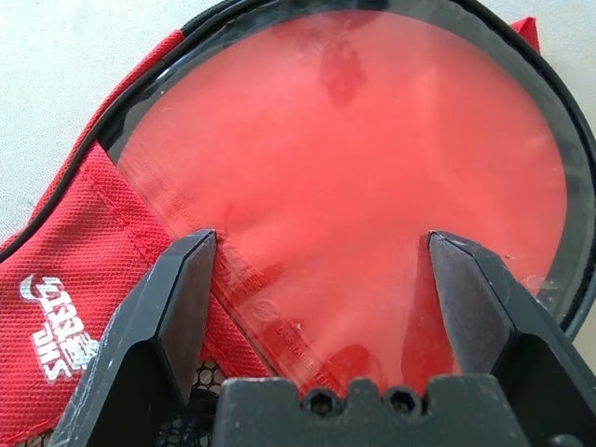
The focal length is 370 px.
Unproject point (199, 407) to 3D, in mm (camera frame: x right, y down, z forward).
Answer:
(-27, 53, 105)

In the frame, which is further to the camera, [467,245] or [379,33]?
[379,33]

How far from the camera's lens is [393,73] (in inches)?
5.78

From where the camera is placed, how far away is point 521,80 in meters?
0.149

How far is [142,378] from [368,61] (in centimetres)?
13.6

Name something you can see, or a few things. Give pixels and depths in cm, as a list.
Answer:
- ping-pong paddle (372,149): 13.7 cm
- white logo (61,331): 10.3 cm

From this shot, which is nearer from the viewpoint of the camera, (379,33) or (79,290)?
(79,290)

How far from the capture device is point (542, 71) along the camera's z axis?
14.9 cm

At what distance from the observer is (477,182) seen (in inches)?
5.35

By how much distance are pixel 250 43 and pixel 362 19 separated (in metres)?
0.048

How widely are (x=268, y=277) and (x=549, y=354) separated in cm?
7.7

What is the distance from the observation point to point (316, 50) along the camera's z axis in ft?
0.485

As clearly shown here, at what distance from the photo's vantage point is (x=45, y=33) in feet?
0.526

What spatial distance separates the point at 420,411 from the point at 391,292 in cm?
6.7

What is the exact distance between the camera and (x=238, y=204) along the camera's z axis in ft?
0.420

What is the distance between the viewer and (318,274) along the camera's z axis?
12.3 cm

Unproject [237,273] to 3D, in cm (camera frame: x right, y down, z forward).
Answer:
(-1.8, 1.6, 11.9)
